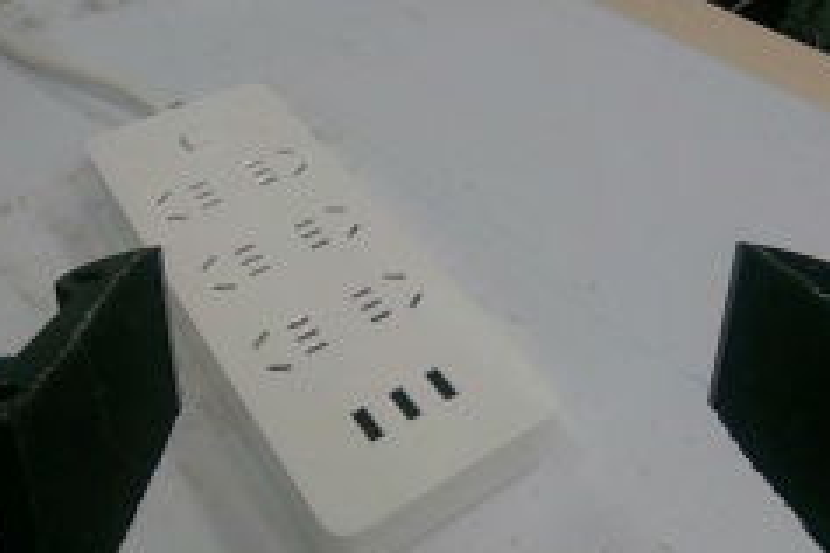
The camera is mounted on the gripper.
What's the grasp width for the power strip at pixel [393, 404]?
Roughly 0.08 metres

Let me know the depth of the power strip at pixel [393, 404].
Roughly 0.23 metres

